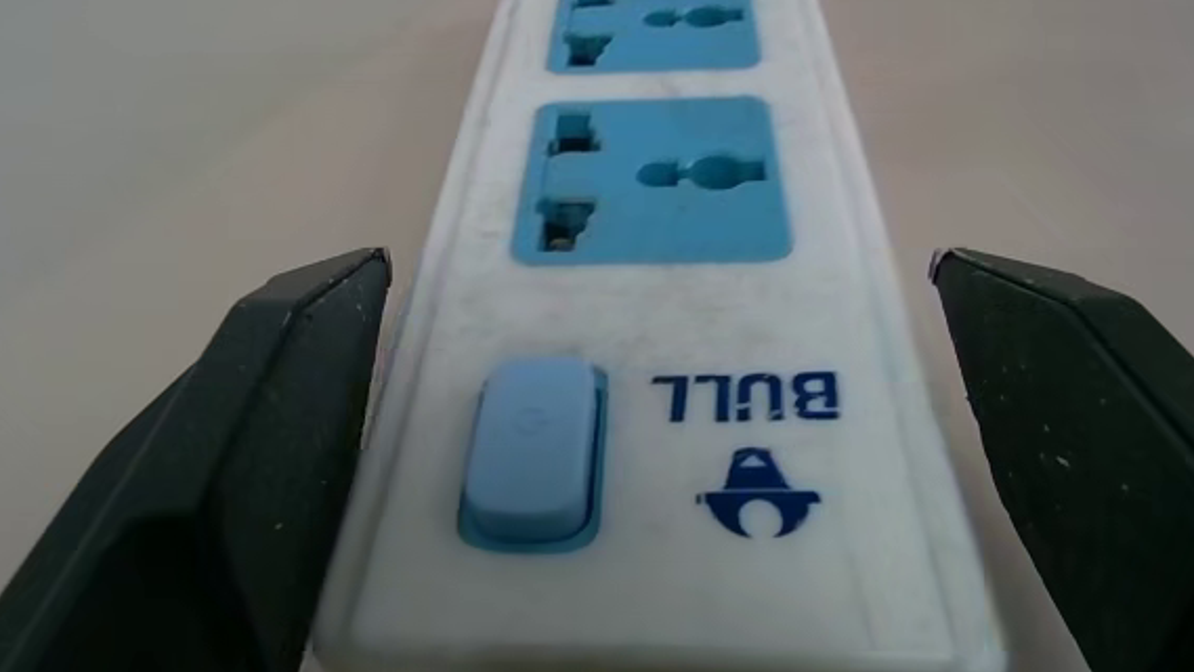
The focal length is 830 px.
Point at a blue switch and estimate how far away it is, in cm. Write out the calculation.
Pixel: (531, 471)
Edges: (526, 550), (539, 357)
Span in the image = √((539 − 526)² + (550 − 357)²) = 193 px
Physical span ≈ 1.8 cm
Distance from the camera = focal length × physical span / span in the image = 830 × 1.8 / 193 = 7.7 cm
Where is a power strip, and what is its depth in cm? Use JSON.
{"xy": [653, 477], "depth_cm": 7.4}
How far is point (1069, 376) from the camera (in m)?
0.075
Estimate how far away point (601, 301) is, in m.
0.090
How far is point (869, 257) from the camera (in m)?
0.092
